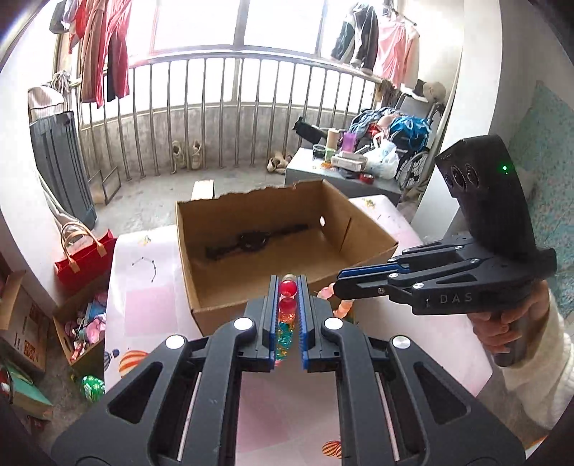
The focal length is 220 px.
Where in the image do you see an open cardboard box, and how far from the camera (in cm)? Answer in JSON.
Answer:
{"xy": [222, 315], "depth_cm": 21.5}

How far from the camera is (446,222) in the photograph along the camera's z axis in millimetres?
1108

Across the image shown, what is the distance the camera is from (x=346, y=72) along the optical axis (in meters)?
1.63

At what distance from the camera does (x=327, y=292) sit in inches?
6.90

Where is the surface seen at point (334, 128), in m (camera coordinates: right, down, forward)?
(0.471, -1.021, 2.030)

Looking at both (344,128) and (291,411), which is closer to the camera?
(291,411)

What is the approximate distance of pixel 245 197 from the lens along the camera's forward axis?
0.39m

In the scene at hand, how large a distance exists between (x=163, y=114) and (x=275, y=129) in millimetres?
1020

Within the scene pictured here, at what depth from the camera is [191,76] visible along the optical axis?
4.288 ft

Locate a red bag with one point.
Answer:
(84, 258)

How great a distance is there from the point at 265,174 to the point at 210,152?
545mm

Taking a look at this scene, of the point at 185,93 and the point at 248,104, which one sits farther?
the point at 248,104

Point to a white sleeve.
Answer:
(541, 374)

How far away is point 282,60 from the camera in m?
1.43

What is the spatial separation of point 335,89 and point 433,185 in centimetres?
130.4

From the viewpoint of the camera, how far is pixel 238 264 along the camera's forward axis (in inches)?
15.02

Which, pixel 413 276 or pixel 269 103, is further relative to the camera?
pixel 269 103

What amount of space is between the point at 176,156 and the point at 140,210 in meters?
0.67

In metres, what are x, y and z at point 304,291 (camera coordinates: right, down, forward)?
(0.008, 0.031, 0.104)

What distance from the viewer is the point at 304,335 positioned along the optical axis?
74 millimetres
